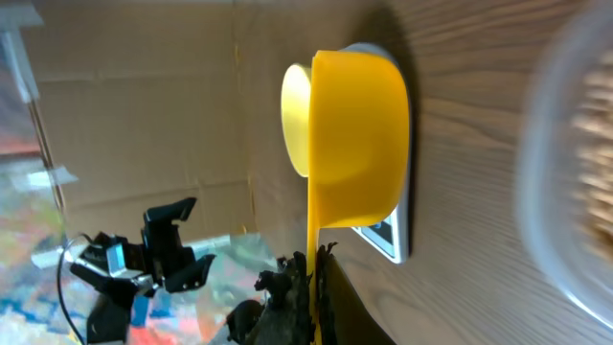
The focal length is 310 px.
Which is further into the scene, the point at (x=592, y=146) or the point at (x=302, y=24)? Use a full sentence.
Comparing the point at (x=592, y=146) with the point at (x=302, y=24), the object at greater depth is the point at (x=302, y=24).

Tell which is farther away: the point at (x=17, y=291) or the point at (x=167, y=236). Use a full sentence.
In terms of distance to the camera, between the point at (x=17, y=291) and the point at (x=167, y=236) the larger belongs to the point at (x=17, y=291).

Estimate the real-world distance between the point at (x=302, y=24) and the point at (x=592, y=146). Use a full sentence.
A string stretched from the point at (x=302, y=24) to the point at (x=592, y=146) would measure 423mm.

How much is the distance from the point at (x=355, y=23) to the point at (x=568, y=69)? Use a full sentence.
The point at (x=568, y=69) lies at a distance from the point at (x=355, y=23) of about 229mm.

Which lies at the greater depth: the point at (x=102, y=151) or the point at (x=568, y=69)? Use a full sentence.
Measured from the camera, the farther of the point at (x=102, y=151) and the point at (x=568, y=69) is the point at (x=102, y=151).

